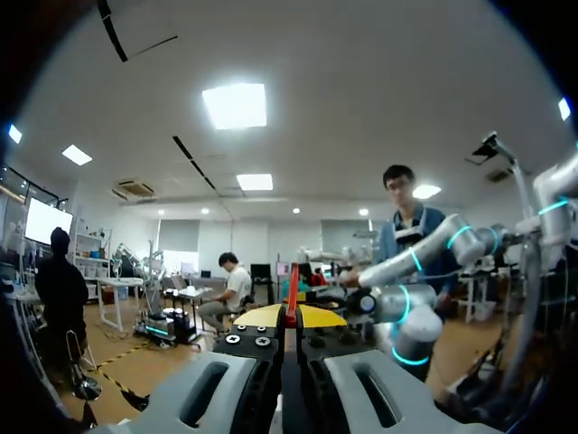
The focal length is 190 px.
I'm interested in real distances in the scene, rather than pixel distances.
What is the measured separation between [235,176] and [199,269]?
11.306 feet

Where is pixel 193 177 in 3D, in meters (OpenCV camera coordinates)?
(-1.742, -0.801, 2.961)

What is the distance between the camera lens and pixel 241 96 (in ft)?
4.634

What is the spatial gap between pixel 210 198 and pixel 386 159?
3506 mm

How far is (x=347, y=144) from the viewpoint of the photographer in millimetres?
2289

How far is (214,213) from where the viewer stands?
4.961 meters

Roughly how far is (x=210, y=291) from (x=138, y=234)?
12.887ft

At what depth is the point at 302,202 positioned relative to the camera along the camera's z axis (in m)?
4.151

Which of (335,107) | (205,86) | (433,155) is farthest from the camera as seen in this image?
(433,155)

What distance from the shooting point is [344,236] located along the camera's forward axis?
5.453m

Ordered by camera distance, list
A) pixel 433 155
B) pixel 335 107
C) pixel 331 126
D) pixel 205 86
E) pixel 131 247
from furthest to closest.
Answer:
pixel 131 247 > pixel 433 155 > pixel 331 126 > pixel 335 107 > pixel 205 86

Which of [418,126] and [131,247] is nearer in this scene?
[418,126]

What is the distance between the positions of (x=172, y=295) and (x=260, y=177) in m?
2.288

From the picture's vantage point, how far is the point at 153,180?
2797 millimetres

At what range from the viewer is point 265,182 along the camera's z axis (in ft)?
10.832

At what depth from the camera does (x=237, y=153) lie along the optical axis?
2411mm

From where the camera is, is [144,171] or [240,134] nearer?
[240,134]

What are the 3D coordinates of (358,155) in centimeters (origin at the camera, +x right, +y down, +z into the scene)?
(95.0, -99.1, 253.7)

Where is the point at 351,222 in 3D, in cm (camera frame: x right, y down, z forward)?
(175.3, -1.8, 557.2)

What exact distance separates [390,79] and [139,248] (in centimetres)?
665.9

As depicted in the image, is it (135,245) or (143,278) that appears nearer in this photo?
(143,278)

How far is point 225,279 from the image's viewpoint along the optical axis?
4.801 m

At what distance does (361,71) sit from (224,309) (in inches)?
112.91
